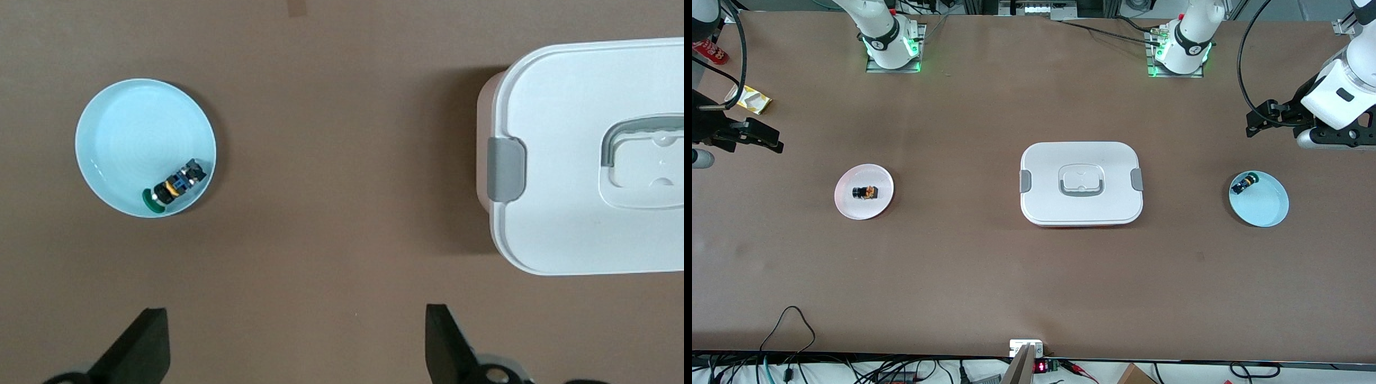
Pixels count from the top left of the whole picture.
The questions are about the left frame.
How far in the gripper's pointing direction does the switch located at 174,188 lie beyond the fingertips?
about 15.3 inches
teleop check: sideways distance from claw to the switch located at 174,188?
left: 7.3 inches
